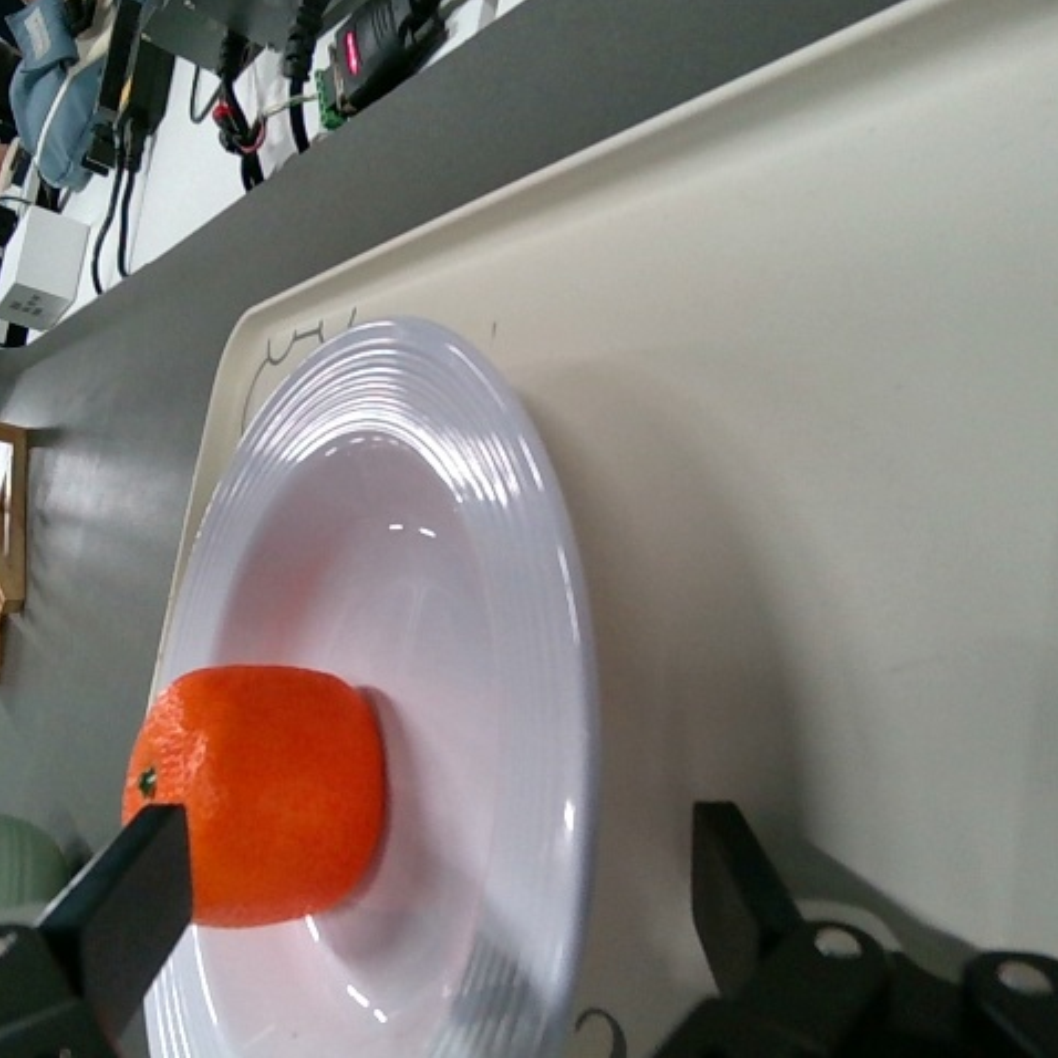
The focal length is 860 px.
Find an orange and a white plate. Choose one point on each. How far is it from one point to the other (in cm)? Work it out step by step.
Orange: at (266, 753), depth ≈ 21.1 cm
White plate: at (384, 543), depth ≈ 25.0 cm
Difference across the image ≈ 5.7 cm
Depth difference = 25.0 − 21.1 = 3.9 cm
Straight-line distance = √(difference across the image² + depth difference²) = √(5.7² + 3.9²) = 6.9 cm
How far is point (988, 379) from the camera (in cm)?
13.0
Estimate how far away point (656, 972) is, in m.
0.158
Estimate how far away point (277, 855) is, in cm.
20.7
